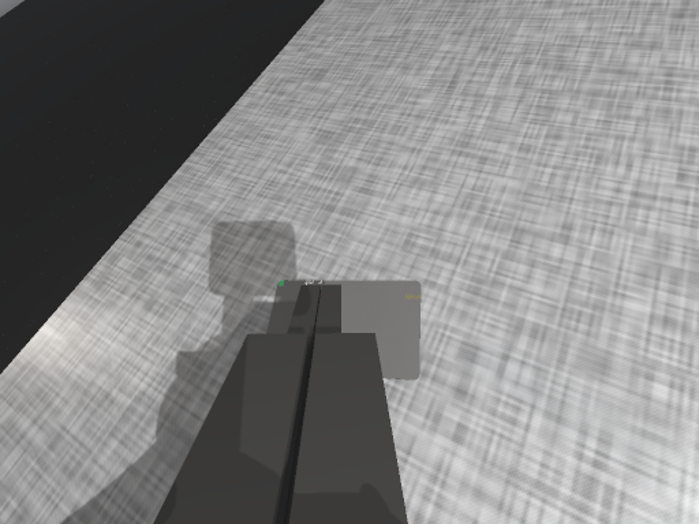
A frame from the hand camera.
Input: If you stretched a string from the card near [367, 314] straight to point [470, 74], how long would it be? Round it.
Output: approx. 8 in
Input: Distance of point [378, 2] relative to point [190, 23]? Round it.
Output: approx. 96 in
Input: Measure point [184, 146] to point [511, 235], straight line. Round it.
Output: approx. 66 in
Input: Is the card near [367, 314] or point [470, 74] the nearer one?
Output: the card near [367, 314]
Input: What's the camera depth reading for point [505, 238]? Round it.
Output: approx. 8 in
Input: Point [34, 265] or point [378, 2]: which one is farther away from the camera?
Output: point [34, 265]
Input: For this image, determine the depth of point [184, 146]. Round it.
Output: approx. 62 in
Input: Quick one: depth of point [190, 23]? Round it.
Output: approx. 87 in
